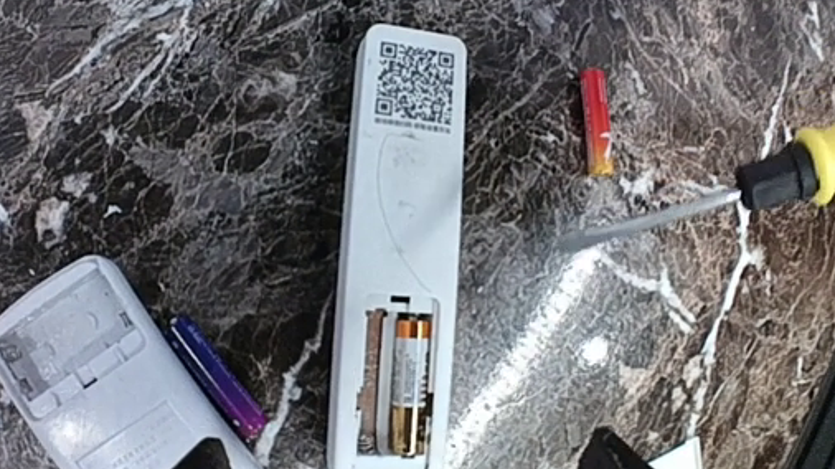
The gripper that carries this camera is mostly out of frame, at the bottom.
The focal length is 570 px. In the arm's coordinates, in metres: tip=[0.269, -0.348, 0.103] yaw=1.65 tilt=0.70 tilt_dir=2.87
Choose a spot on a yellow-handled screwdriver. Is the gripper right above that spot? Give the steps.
Yellow-handled screwdriver: pixel (825, 162)
Spot straight below the gripper: (342, 400)
Gap right in the image ≈ 0.092 m
Gap up in the image ≈ 0.054 m
Image right, in the arm's axes = (cos(yaw), sin(yaw)) = (cos(1.65), sin(1.65)) = (-0.079, 0.997)
Image up, in the arm's axes = (-sin(yaw), cos(yaw)) = (-0.997, -0.079)
Move = gap right × image right + gap up × image up = 0.092 × (-0.079, 0.997) + 0.054 × (-0.997, -0.079) = (-0.061, 0.087) m
New position = tip + move = (0.269, -0.348) + (-0.061, 0.087) = (0.208, -0.261) m
Length of the move = √((-0.061)² + 0.087²) = 0.106 m
Lined up (within 0.02 m)? 0.106 ≥ 0.02, so no
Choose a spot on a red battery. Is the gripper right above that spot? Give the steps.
Red battery: pixel (594, 85)
Spot straight below the gripper: (342, 400)
Gap right in the image ≈ 0.101 m
Gap up in the image ≈ 0.110 m
Image right, in the arm's axes = (cos(yaw), sin(yaw)) = (cos(1.65), sin(1.65)) = (-0.079, 0.997)
Image up, in the arm's axes = (-sin(yaw), cos(yaw)) = (-0.997, -0.079)
Move = gap right × image right + gap up × image up = 0.101 × (-0.079, 0.997) + 0.110 × (-0.997, -0.079) = (-0.118, 0.092) m
New position = tip + move = (0.269, -0.348) + (-0.118, 0.092) = (0.151, -0.256) m
Length of the move = √((-0.118)² + 0.092²) = 0.150 m
Lined up (within 0.02 m)? 0.150 ≥ 0.02, so no
